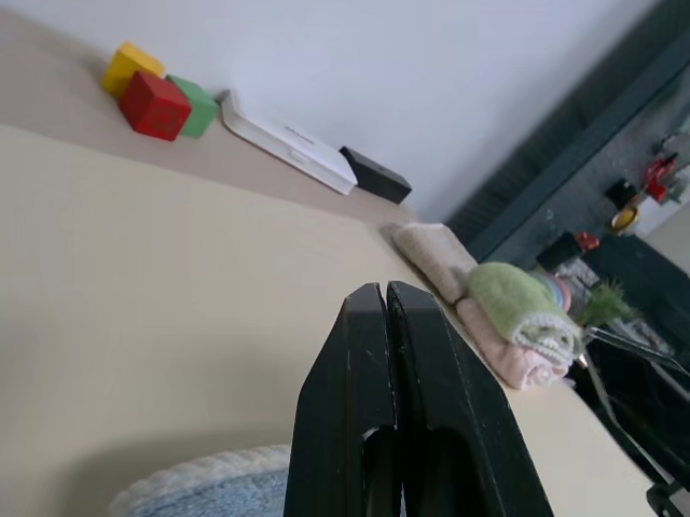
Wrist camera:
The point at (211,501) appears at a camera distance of 14 centimeters.
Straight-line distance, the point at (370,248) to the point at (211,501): 40 centimeters.
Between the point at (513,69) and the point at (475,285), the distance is 56 centimeters.
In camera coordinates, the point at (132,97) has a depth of 36 centimeters.
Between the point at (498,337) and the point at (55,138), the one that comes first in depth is the point at (55,138).
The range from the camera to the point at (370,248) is 52 centimeters.
